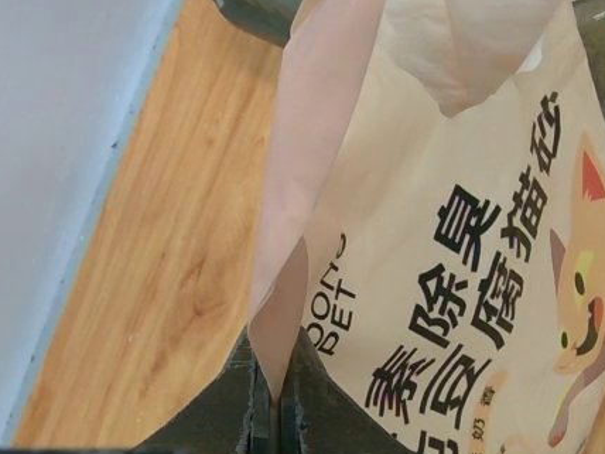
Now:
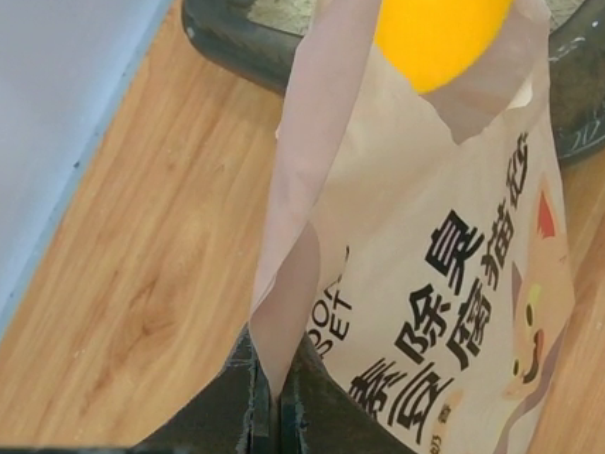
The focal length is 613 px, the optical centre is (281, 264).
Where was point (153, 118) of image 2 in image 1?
[187, 92]
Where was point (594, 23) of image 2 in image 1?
out of view
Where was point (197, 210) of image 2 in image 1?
[239, 185]
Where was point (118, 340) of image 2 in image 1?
[170, 322]
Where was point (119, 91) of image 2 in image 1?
[150, 66]
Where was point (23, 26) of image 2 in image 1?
[48, 8]
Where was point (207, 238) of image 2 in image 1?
[252, 214]
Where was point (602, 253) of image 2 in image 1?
out of view
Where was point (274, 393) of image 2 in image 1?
on the gripper
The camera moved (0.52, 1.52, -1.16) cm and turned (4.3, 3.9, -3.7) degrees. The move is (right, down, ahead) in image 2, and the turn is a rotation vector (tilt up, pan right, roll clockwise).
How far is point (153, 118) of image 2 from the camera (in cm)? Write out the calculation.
In image 1: (187, 92)
Lens distortion: small
With the camera's turn undone = (187, 92) rotated by (-4.3, -3.9, 3.7) degrees = (156, 132)
Shift in y = 132 - 118 = 14 px
Pixels from centre = 132 - 264 = -132 px
Depth = (focal length * move down - pixels from centre * move ahead) / shift = (613 * 1.52 - (-132) * (-1.16)) / 14 = (931.76 - 153.12) / 14 = 778.64 / 14 = 55.6 cm
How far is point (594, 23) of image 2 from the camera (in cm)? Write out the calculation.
In image 1: out of view, so can't triangulate
Depth by eye ≈ 27.8 cm
